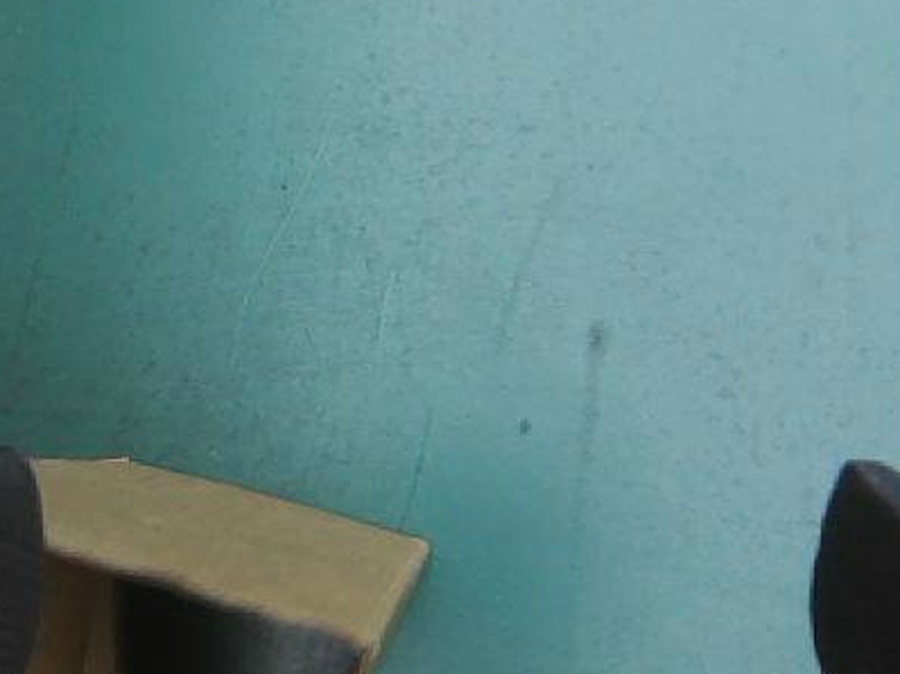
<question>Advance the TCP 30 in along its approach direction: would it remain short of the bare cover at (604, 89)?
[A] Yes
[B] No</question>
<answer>B</answer>
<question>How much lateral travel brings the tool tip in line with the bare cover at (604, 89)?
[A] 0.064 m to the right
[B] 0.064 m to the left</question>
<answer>A</answer>
